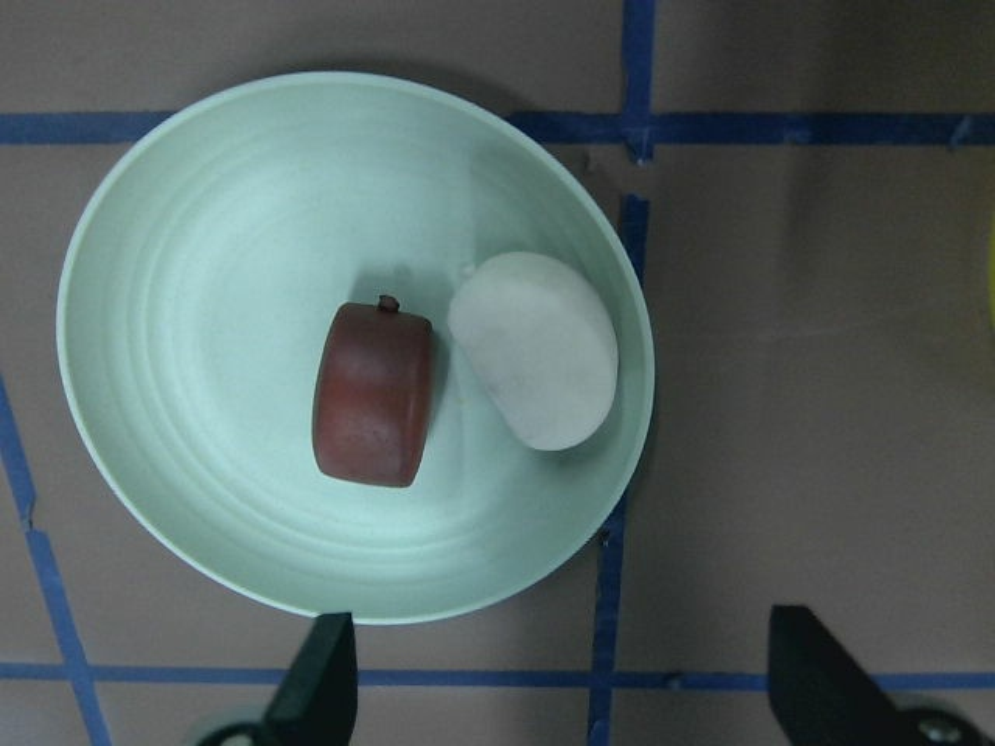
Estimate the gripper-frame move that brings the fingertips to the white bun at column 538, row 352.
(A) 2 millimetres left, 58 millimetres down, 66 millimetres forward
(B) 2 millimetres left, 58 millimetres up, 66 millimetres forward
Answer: B
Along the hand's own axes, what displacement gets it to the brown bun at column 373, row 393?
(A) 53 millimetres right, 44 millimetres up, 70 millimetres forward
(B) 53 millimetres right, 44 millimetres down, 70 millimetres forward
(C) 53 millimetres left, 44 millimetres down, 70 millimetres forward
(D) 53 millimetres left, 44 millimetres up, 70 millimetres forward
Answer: D
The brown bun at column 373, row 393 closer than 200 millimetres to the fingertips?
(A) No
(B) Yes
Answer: B
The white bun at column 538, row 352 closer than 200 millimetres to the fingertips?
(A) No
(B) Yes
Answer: B
